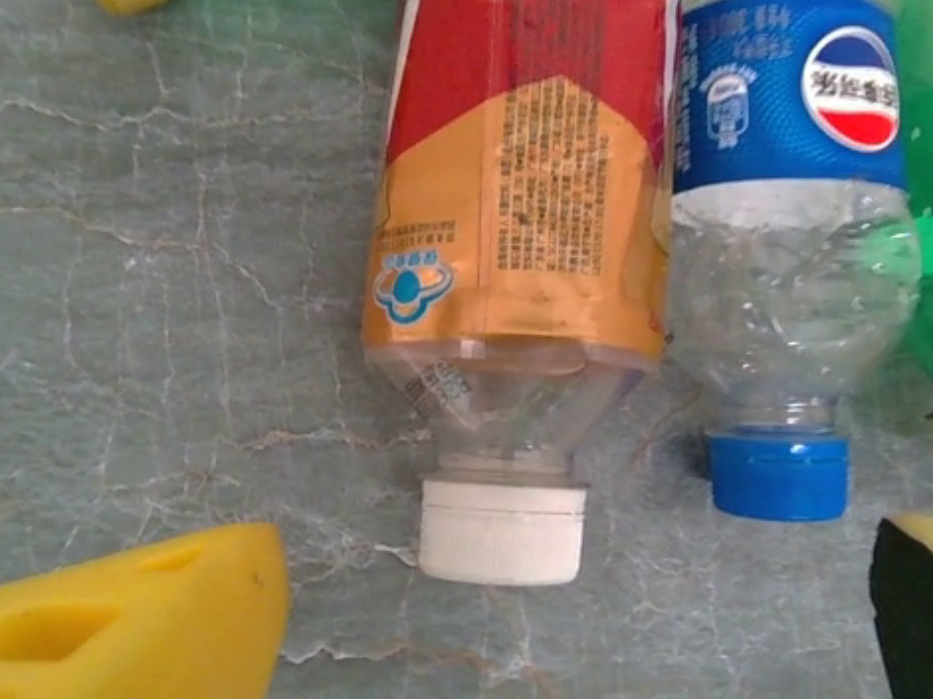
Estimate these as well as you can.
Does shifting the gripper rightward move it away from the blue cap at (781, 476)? Nope.
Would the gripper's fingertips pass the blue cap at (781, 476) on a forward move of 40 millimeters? Nope.
